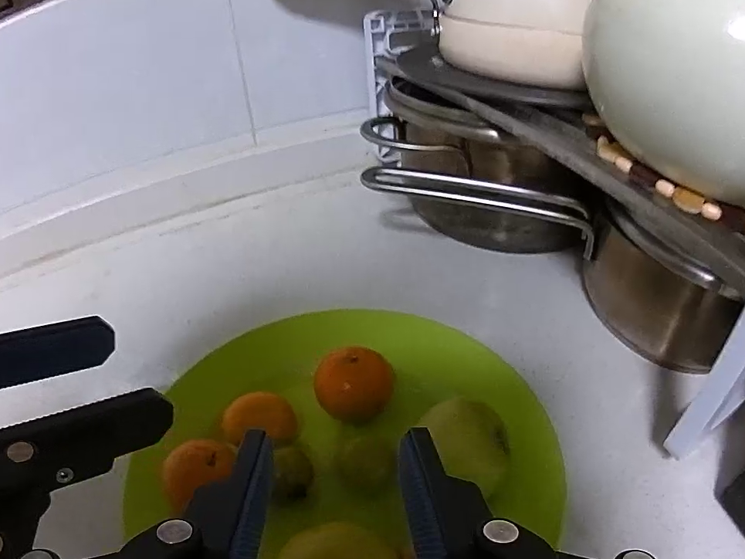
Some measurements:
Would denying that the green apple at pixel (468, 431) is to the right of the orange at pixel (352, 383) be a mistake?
yes
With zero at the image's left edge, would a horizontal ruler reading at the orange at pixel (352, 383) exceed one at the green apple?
no
